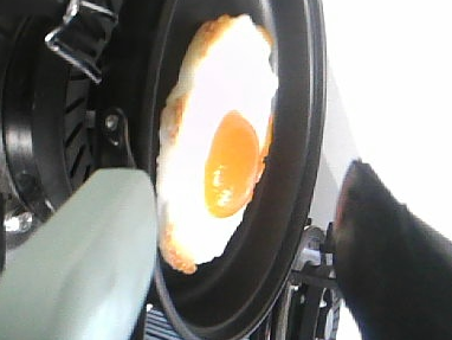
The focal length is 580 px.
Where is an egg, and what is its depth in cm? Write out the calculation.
Pixel: (215, 122)
Endpoints: (198, 265), (229, 17)
Span in pixels = √((229 − 198)² + (265 − 17)²) = 250 px
Real span ≈ 9.8 cm
Depth = focal length × real span / span in pixels = 580 × 9.8 / 250 = 22.7 cm
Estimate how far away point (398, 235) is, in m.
0.09
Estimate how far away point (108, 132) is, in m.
0.16
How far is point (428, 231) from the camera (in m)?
0.09
